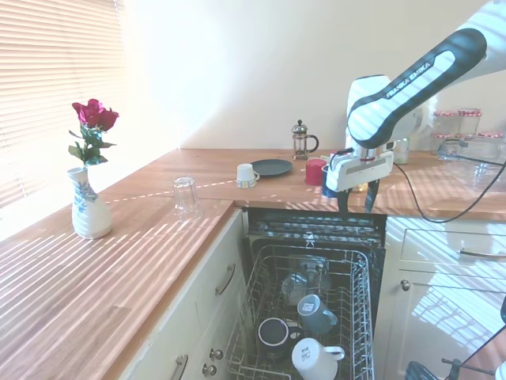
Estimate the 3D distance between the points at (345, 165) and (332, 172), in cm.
3.5
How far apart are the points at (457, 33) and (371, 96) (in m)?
0.16
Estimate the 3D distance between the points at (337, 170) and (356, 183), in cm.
8.0
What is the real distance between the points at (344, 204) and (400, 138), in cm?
22.3
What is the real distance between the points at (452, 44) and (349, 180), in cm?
35.2
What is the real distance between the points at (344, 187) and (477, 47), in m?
0.38
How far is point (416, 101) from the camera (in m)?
0.52
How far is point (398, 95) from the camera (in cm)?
54.0
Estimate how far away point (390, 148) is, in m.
0.77
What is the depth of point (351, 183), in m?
0.76
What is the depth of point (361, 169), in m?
0.77
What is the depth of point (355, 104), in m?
0.62
